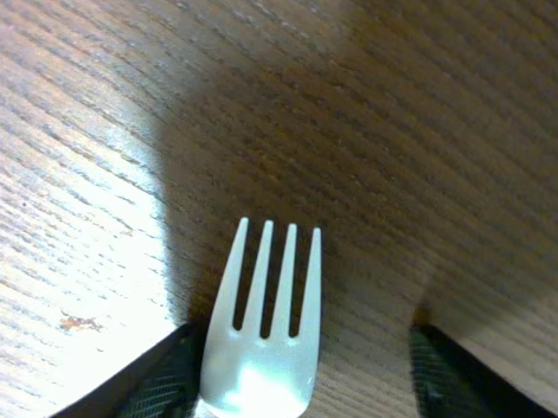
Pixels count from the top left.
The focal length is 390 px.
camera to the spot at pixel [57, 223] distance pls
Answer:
I'd estimate 8.6 cm.
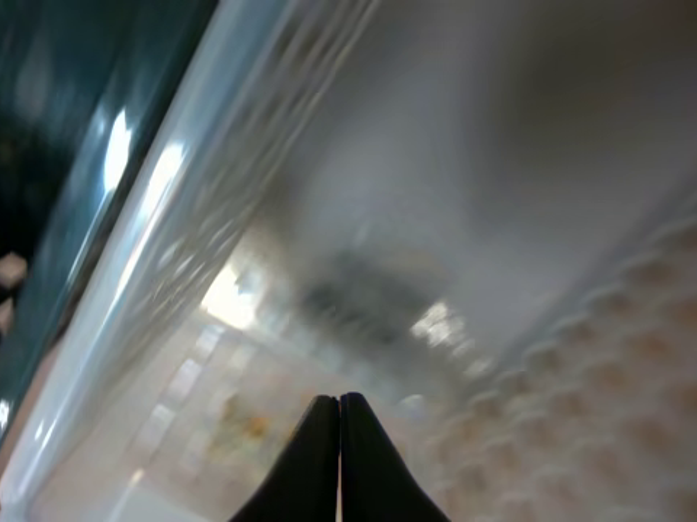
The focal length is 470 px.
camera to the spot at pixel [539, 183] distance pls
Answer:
I'd estimate 14.8 cm.
